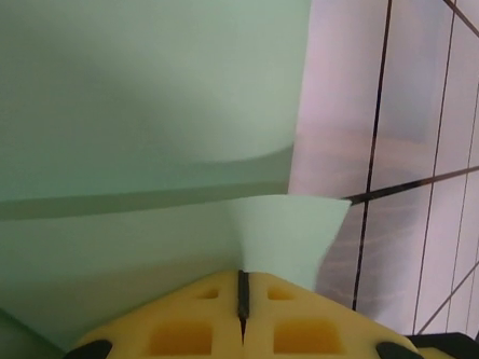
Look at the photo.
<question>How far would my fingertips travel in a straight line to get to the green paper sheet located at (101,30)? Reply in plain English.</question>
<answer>Distance from the claw tips to the green paper sheet located at (101,30) is estimated at 62 mm.</answer>
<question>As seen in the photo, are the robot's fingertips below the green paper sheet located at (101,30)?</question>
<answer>Yes.</answer>
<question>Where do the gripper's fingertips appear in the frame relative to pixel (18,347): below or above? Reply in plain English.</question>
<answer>The gripper's fingertips appear above pixel (18,347) in the frame.</answer>
